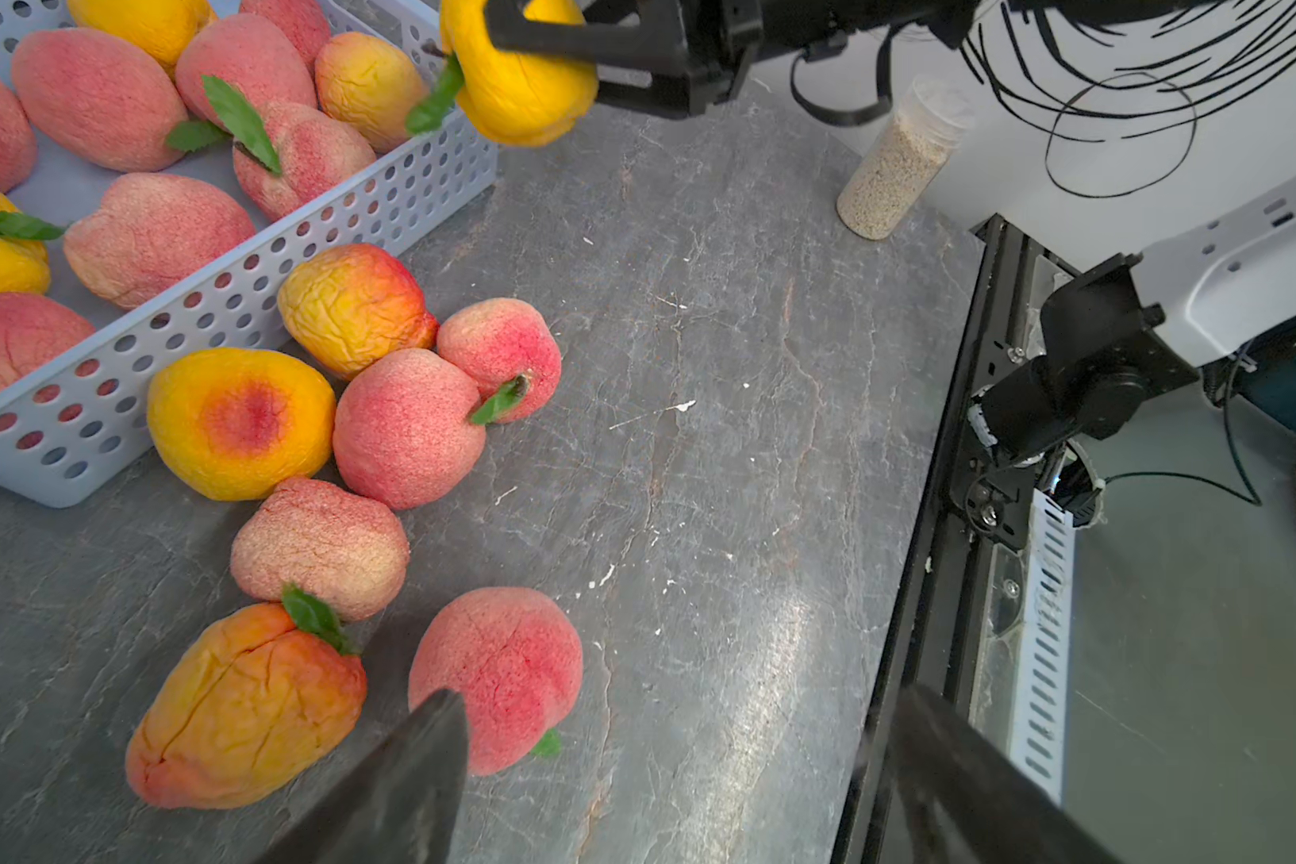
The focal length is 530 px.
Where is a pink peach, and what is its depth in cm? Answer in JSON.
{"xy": [499, 652], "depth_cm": 21.2}
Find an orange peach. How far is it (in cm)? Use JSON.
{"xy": [244, 712], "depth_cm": 19.4}
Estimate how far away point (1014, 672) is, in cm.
36.2
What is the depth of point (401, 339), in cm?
28.6
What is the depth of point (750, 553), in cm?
34.6
